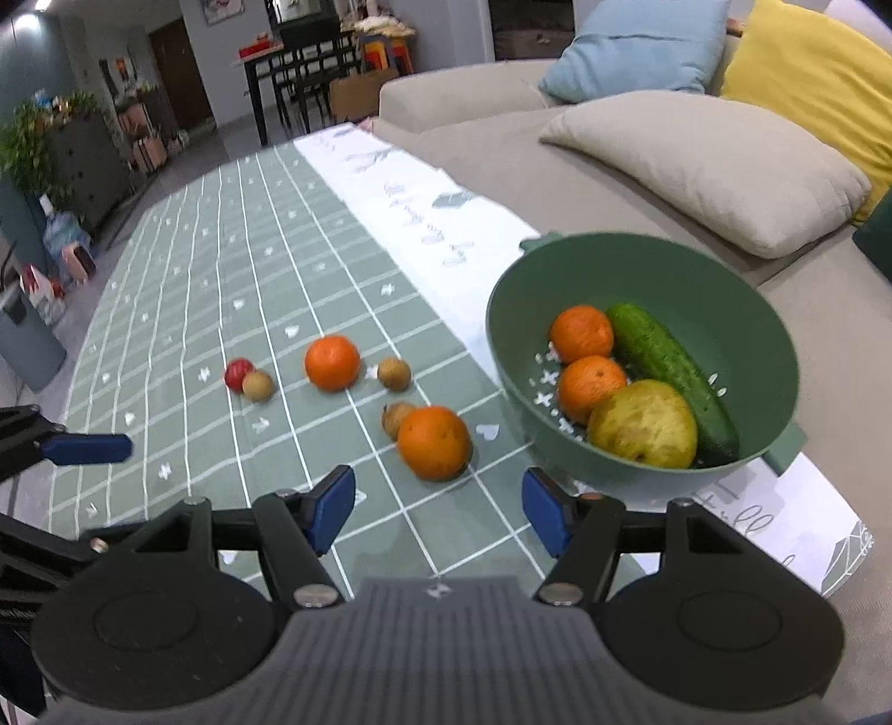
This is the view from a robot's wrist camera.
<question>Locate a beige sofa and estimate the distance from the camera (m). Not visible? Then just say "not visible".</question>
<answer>(558, 184), 0.496 m</answer>
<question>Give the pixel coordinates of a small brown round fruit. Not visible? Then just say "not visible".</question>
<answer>(393, 419)</answer>
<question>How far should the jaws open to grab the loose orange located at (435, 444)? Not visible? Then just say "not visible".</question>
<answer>Around 0.044 m.</answer>
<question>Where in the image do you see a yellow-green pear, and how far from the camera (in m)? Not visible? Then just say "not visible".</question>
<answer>(641, 424), 0.186 m</answer>
